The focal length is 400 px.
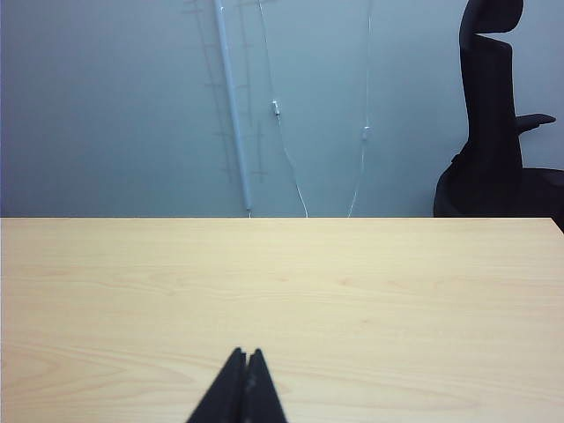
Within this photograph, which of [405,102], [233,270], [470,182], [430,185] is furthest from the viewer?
[430,185]

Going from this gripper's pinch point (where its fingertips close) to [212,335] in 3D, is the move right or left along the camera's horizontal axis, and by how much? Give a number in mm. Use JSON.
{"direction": "left", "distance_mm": 88}

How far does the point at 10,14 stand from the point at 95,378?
2.058 meters

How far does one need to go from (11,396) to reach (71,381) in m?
0.068

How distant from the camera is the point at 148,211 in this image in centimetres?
230.3

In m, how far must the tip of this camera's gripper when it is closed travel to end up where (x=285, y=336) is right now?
0.436

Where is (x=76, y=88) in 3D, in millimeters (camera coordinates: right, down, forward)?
(-1044, -603, 1995)

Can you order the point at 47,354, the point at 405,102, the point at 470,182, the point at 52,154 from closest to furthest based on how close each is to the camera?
the point at 47,354 < the point at 470,182 < the point at 405,102 < the point at 52,154

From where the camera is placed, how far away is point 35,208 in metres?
2.388

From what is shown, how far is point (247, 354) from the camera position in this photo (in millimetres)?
492

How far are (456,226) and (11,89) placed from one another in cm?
223.8

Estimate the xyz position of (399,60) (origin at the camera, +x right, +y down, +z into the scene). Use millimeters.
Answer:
(491, -654, 1755)

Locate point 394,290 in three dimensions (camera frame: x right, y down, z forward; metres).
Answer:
(0.154, 0.115, 0.575)

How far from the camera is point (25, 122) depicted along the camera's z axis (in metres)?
2.111

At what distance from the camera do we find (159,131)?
81.40 inches

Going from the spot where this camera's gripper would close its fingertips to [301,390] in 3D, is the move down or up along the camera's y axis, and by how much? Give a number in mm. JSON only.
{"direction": "down", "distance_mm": 161}

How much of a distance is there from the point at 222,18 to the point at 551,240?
161.6 cm

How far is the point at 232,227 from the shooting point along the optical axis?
771 millimetres

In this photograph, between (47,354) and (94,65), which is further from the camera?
(94,65)

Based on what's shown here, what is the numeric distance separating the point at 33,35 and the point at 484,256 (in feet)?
7.066

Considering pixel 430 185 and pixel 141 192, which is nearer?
pixel 430 185

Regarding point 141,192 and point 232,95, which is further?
point 141,192

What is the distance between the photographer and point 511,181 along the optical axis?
1.212m

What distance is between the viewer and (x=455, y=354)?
468 millimetres

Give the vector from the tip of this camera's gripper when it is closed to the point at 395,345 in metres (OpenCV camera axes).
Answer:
(0.140, 0.127, 0.390)

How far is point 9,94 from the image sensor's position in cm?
204.3

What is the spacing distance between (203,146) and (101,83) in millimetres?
564
